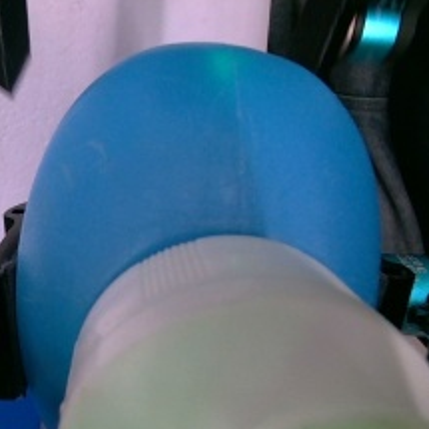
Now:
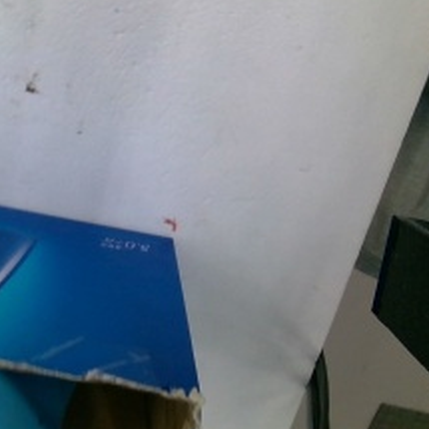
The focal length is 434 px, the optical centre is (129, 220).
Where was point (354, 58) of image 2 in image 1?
hidden
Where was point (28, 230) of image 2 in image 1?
out of view
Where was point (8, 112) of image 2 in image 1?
out of view
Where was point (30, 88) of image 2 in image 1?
out of view
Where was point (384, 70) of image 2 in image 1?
hidden
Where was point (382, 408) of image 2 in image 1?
hidden
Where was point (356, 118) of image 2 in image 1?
hidden
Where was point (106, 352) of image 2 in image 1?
out of view
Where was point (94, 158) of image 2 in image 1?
out of view
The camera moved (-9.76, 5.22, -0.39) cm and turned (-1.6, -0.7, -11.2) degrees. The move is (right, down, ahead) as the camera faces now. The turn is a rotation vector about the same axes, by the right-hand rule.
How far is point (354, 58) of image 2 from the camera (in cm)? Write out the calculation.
Match in image 1: hidden, so can't triangulate
Depth by eye: about 27.9 cm
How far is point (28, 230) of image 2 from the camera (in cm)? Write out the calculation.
Match in image 1: out of view, so can't triangulate
Depth by eye: about 28.2 cm
